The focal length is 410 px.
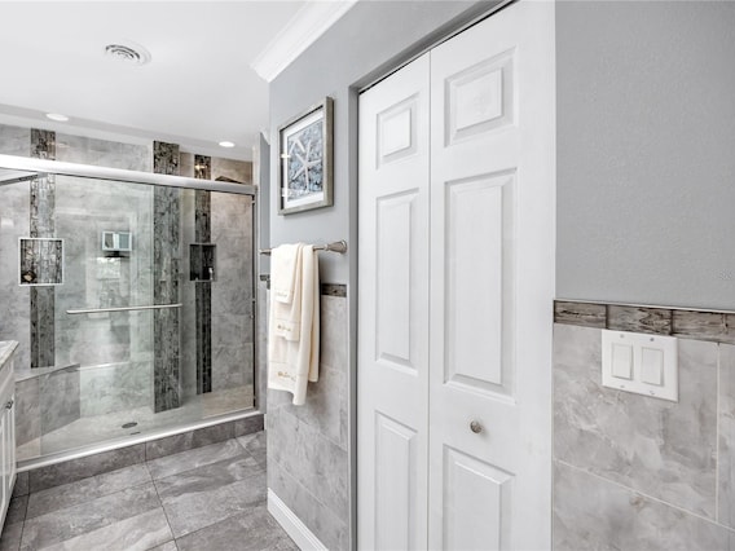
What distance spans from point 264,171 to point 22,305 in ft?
6.07

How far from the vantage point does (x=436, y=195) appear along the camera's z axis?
129 cm

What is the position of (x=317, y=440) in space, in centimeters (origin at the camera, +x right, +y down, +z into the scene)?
(-22, 71, 178)

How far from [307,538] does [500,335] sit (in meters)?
1.40

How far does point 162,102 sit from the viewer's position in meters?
2.64

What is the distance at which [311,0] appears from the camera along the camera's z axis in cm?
167

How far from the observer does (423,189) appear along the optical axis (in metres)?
1.33

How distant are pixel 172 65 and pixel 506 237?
2.01 meters

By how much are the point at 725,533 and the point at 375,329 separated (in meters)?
1.02

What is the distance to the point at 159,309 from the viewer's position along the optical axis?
9.69 ft

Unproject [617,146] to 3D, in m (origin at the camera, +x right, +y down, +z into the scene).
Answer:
(0.50, -0.26, 0.86)

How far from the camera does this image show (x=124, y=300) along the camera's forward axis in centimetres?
282

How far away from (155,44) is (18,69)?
86 cm

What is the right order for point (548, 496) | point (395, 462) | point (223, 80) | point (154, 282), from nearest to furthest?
point (548, 496) → point (395, 462) → point (223, 80) → point (154, 282)

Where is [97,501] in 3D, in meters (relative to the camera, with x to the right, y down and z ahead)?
(-1.49, 1.25, 2.22)

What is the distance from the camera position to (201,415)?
308cm

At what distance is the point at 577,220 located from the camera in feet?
3.05

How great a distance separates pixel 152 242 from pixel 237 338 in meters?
0.97

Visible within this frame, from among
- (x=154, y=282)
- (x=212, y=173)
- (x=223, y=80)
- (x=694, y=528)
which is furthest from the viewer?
(x=212, y=173)

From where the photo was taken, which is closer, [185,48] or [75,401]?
[185,48]

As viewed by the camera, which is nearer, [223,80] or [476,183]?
[476,183]

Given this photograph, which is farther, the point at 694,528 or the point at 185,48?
the point at 185,48

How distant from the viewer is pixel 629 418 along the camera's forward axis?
842mm
